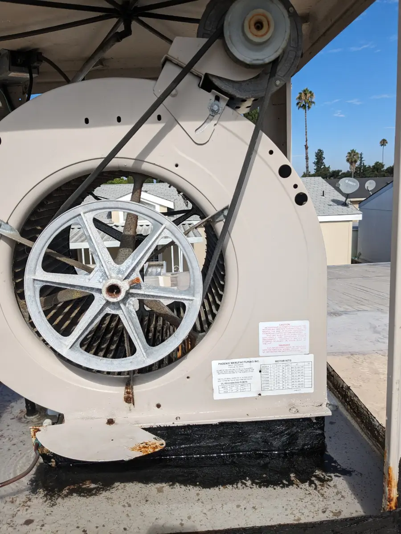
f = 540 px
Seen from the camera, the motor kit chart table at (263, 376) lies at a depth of 37.2 in.
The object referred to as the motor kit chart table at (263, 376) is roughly 6.9 in long.
